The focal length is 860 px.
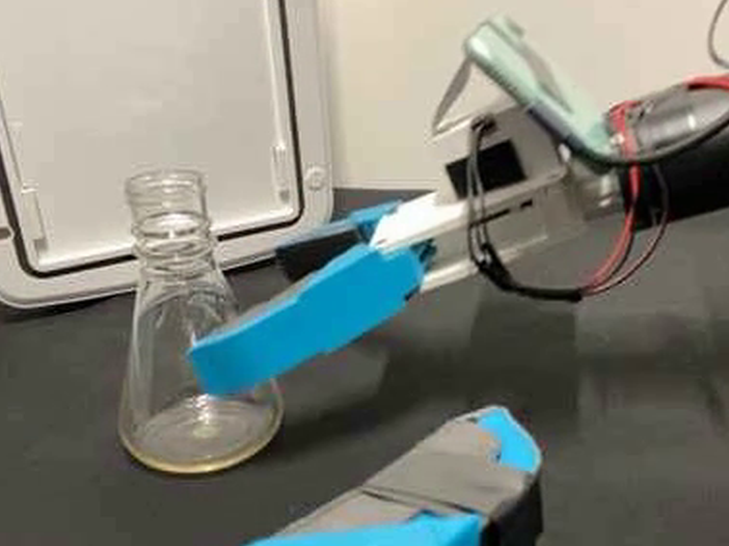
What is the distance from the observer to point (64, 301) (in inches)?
23.22

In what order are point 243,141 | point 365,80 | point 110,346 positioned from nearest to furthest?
point 110,346 → point 243,141 → point 365,80

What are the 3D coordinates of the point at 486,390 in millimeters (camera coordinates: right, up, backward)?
(66, -63, -458)

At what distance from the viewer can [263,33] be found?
62.2 centimetres

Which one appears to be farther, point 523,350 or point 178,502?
point 523,350

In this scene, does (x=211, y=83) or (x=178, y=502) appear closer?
(x=178, y=502)

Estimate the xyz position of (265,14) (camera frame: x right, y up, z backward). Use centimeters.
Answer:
(-6.9, 17.7, -61.9)

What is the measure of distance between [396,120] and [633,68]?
206 mm

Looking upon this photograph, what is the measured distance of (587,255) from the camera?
0.645m

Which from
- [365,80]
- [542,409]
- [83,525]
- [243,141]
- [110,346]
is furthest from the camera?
[365,80]

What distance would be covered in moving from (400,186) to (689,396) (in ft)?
1.394

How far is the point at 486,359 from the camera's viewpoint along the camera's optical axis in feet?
1.614

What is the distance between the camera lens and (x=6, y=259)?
1.851 ft

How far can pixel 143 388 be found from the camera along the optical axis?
1.299 feet

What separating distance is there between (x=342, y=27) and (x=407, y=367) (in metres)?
0.397

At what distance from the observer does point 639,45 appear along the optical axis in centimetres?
73.2

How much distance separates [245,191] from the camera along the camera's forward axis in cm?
64.9

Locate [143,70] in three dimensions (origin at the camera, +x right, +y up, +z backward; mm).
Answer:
(-145, 132, -588)

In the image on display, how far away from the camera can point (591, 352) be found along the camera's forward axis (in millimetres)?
495

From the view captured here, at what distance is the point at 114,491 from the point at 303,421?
0.099 m

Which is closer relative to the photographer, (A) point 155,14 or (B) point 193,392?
(B) point 193,392

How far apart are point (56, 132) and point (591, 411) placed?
0.375 meters

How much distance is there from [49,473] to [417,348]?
0.712 ft
